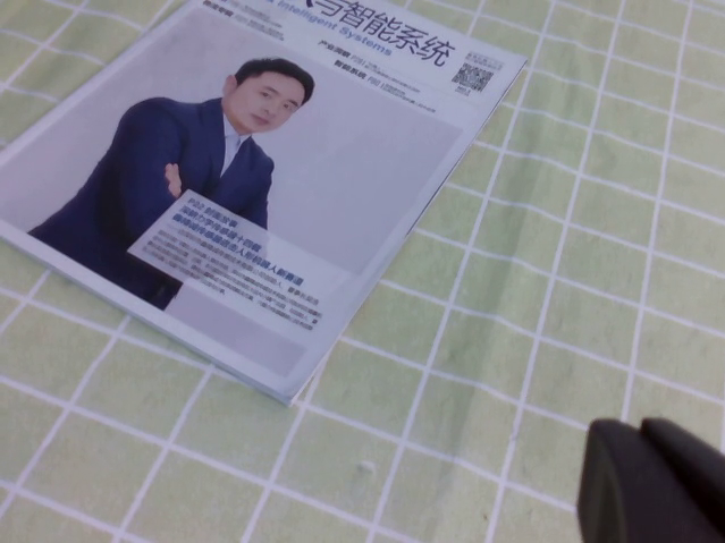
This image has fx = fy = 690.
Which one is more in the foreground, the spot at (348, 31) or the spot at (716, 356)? The spot at (716, 356) is nearer the lens.
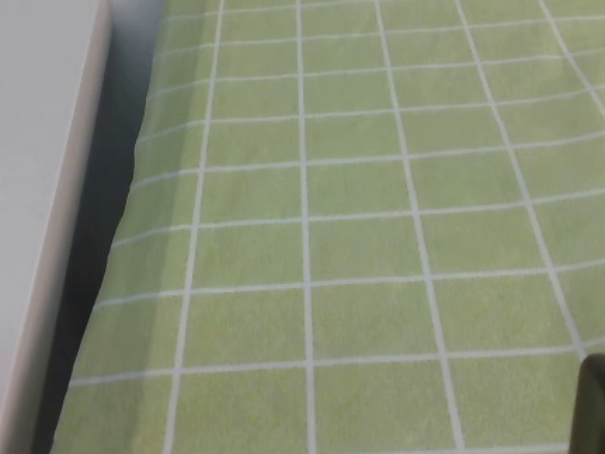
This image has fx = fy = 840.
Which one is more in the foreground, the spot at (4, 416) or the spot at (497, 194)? The spot at (4, 416) is nearer the lens.
